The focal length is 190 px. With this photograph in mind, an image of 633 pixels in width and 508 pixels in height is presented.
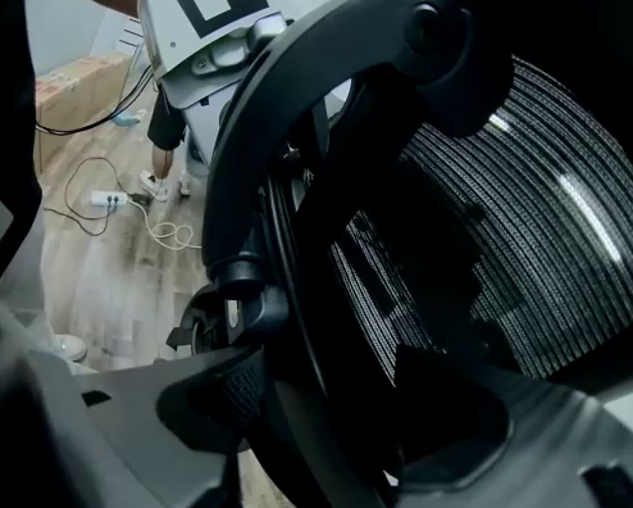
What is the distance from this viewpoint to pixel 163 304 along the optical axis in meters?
0.853

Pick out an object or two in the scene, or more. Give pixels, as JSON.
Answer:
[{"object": "mesh", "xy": [536, 211]}]

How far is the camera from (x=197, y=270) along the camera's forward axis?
1.095 metres

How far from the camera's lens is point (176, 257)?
3.406ft

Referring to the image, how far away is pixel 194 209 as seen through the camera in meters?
1.319

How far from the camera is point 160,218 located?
108.9 cm

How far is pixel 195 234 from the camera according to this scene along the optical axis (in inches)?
47.97

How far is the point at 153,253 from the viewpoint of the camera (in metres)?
0.948
